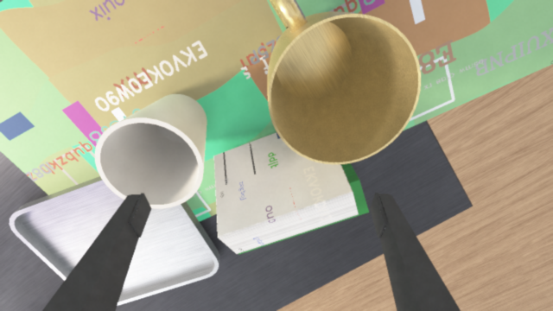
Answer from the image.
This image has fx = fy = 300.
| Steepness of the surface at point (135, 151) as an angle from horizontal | 83 deg |
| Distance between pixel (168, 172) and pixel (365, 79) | 16.4cm |
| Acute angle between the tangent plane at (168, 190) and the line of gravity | 7 deg |
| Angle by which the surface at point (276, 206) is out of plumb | 20 deg |
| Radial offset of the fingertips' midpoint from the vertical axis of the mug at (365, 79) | 5.9cm |
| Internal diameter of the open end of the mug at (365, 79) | 7.6cm |
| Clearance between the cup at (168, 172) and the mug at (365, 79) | 5.2cm |
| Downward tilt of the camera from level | 62 deg |
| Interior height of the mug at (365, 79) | 9.7cm |
